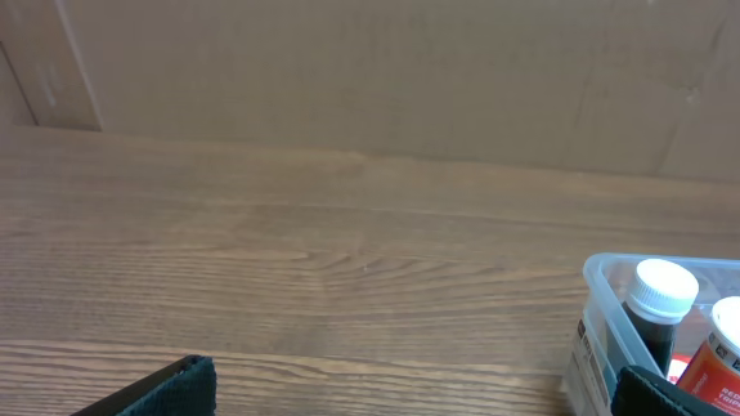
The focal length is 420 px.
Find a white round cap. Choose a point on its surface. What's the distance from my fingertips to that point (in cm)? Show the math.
Where the fingertips would meet: at (409, 381), depth ≈ 9.5 cm
White round cap: at (662, 296), depth ≈ 20.3 cm
Forward = object depth − fingertip depth = 20.3 − 9.5 = 10.8 cm
Right of the fingertips ≈ 12.2 cm
Down from the fingertips ≈ -0.3 cm
Total distance = √(forward² + right² + down²) = √(10.8² + 12.2² + (-0.3)²) = 16.3 cm
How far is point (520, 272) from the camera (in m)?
0.393
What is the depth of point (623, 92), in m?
0.551
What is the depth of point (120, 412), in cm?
6.6
